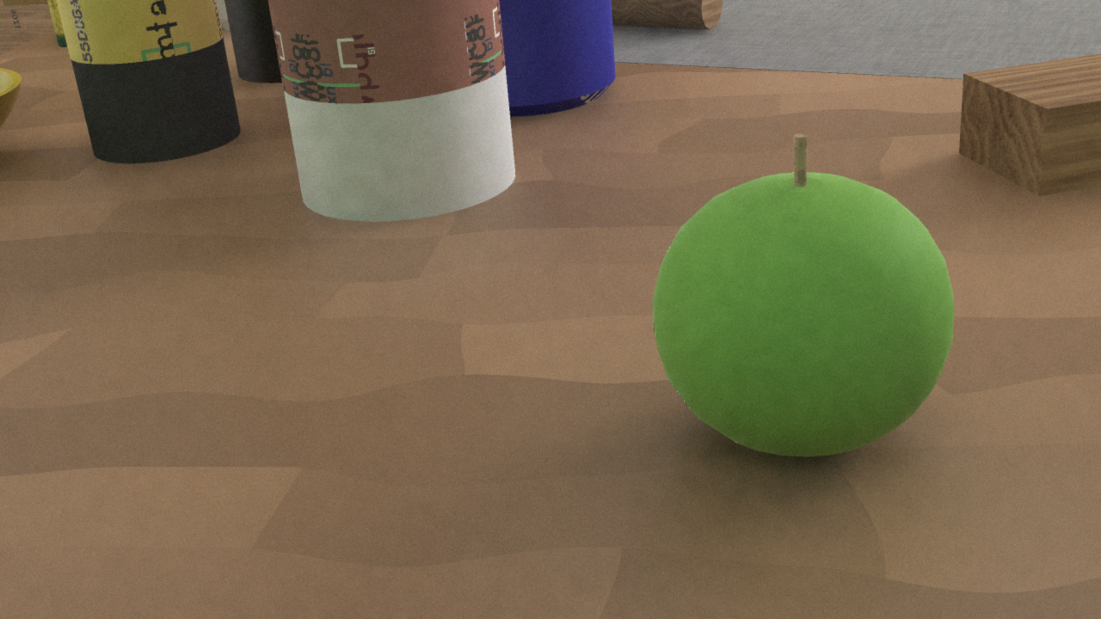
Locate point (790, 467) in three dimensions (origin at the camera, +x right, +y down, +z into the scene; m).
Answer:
(0.050, 0.033, 0.259)

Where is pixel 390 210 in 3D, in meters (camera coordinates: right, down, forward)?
(-0.052, -0.033, 0.411)

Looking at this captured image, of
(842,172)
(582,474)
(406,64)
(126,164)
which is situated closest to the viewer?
(582,474)

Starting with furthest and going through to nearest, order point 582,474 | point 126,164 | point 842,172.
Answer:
1. point 126,164
2. point 842,172
3. point 582,474

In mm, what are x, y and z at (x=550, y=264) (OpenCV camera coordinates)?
(0, -13, 368)

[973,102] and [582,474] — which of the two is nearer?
[582,474]

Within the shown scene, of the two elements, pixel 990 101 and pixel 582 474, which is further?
pixel 990 101

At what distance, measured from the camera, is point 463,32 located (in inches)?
15.66

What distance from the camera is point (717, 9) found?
62.8cm

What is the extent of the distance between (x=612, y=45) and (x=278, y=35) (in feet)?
0.55

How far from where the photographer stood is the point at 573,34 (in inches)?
19.68

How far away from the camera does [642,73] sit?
0.56 m

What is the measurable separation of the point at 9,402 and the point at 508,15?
0.25m

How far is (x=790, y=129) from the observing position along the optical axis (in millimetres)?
469

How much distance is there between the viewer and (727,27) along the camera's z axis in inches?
24.87

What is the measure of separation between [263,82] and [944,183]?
1.111ft

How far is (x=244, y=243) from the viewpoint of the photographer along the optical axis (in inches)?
15.92

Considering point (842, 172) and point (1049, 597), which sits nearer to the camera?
point (1049, 597)

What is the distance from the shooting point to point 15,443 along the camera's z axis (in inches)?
11.61

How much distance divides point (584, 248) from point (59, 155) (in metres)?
0.26

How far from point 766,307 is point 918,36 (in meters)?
0.39

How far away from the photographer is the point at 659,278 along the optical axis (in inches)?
10.14

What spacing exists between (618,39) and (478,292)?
30.6cm
